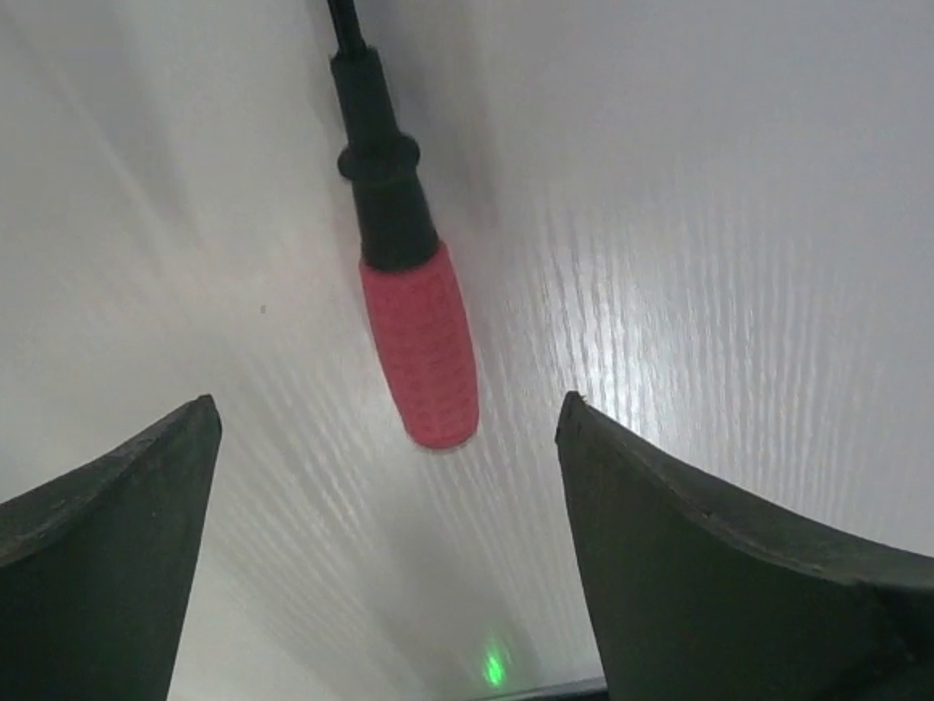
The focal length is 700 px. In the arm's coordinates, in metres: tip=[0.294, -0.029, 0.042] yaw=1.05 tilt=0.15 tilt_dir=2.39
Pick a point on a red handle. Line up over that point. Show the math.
Red handle: at (415, 304)
Spot straight below the gripper: (385, 360)
Error right in the image ~ 0.007 m
Error up in the image ~ 0.017 m
Image right, in the arm's axes = (cos(yaw), sin(yaw)) = (cos(1.05), sin(1.05)) = (0.498, 0.867)
Image up, in the arm's axes = (-sin(yaw), cos(yaw)) = (-0.867, 0.498)
Move = error right * image right + error up * image up = 0.007 * (0.498, 0.867) + 0.017 * (-0.867, 0.498) = (-0.011, 0.015) m
Goal = tip + move = (0.294, -0.029) + (-0.011, 0.015) = (0.283, -0.014) m
Length of the move = sqrt((-0.011)**2 + 0.015**2) = 0.019 m
Lined up to begin with (within 0.02 m)? 0.019 < 0.02, so yes
